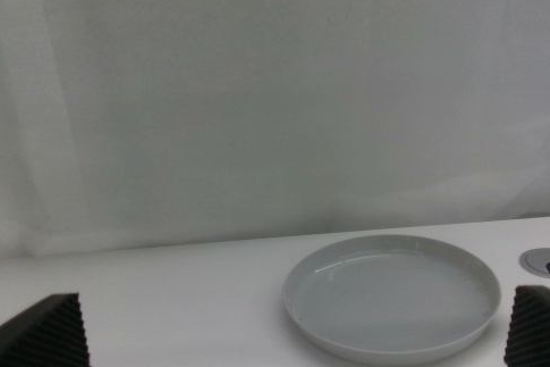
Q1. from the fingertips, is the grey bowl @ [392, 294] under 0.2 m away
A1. No

